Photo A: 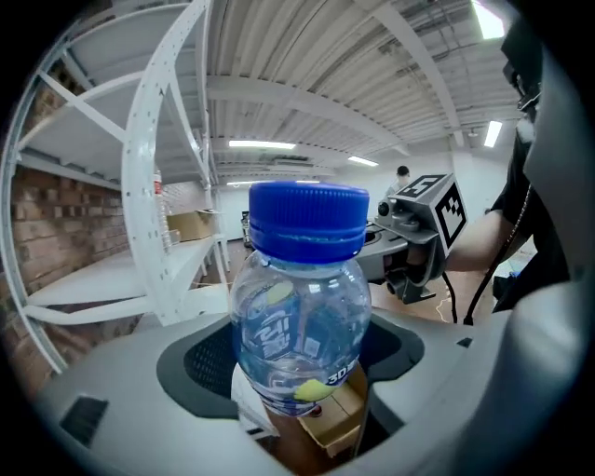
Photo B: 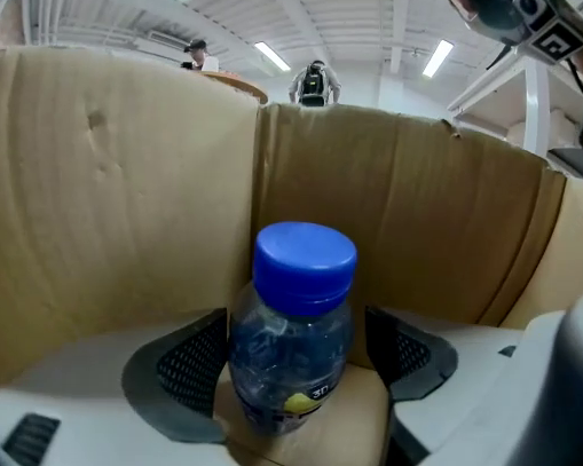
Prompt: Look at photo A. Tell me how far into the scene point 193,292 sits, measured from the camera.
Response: around 34.7 inches

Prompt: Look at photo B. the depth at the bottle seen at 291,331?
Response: around 3.1 inches

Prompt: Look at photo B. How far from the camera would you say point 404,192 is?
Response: around 4.9 inches

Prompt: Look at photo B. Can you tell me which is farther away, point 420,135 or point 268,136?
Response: point 268,136

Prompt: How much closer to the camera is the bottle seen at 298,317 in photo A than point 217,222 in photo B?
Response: 2.9 inches

